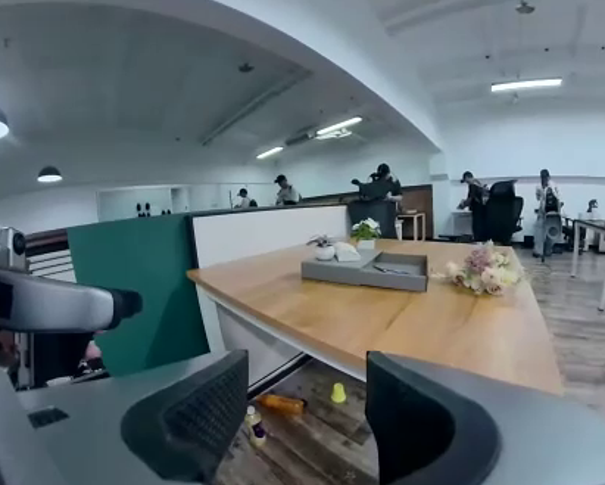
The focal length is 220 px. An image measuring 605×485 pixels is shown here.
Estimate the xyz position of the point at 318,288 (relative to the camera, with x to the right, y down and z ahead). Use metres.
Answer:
(0.042, 0.118, 0.564)

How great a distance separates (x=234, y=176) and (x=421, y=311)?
268.27 inches

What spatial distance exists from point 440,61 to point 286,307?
14.891 ft

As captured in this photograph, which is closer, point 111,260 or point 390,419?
point 390,419

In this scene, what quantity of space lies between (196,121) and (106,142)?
230.2cm

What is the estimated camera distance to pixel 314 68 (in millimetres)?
1587

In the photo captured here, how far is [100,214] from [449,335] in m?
6.899

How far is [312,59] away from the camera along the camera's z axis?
1.459 m

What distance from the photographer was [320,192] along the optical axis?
6348 mm

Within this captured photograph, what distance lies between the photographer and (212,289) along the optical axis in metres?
0.622

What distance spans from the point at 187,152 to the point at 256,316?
6595mm

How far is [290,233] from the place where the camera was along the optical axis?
1174 millimetres

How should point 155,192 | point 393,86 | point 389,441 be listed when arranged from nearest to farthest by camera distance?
1. point 389,441
2. point 393,86
3. point 155,192

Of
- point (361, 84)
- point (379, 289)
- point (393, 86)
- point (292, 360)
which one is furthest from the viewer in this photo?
point (393, 86)

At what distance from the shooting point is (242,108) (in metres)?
4.363

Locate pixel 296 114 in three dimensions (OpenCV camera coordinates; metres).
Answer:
(-0.145, -3.036, 4.858)

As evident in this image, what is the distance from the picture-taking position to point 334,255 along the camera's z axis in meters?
0.664

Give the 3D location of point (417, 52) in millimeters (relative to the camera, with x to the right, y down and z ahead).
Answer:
(1778, -2973, 2619)

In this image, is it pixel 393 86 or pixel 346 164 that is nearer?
pixel 393 86

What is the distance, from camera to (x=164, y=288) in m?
0.783

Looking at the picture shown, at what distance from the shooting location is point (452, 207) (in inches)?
167.49

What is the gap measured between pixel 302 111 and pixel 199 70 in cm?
251.4

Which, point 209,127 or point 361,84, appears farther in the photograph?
point 209,127
